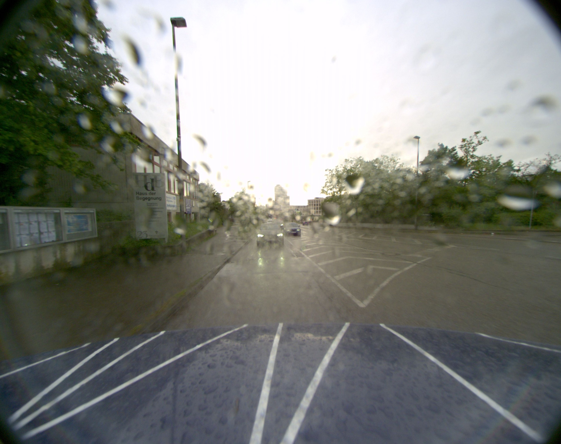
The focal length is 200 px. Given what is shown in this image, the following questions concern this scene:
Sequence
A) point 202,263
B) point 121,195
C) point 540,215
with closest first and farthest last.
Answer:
point 202,263 → point 121,195 → point 540,215

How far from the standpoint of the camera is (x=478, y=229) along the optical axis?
57.4 feet

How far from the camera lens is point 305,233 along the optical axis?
24637 millimetres

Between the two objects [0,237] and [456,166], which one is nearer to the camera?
[0,237]

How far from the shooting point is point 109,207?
9.92m

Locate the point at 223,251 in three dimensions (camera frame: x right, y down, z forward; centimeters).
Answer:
(-321, 151, 1088)

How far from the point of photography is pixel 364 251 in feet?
31.9

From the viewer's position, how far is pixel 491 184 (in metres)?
22.5

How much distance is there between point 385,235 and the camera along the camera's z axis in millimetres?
18114

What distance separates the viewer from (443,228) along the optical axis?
1933cm

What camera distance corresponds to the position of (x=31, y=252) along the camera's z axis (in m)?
5.11

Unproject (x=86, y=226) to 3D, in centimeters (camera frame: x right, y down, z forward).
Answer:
(-700, 7, 706)

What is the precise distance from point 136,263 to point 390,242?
45.3 feet

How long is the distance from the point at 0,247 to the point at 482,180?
33.1 metres

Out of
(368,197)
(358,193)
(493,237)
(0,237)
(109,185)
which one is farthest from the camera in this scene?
(358,193)

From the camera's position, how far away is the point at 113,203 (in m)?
9.94

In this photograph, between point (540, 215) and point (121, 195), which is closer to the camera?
point (121, 195)

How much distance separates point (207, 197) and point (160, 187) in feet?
103

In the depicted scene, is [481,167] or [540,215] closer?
[540,215]

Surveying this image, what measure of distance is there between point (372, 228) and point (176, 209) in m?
25.9

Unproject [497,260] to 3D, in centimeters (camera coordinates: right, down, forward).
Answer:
(759, 127, 694)

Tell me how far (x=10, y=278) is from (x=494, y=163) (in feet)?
115

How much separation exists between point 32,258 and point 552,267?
14.7 m
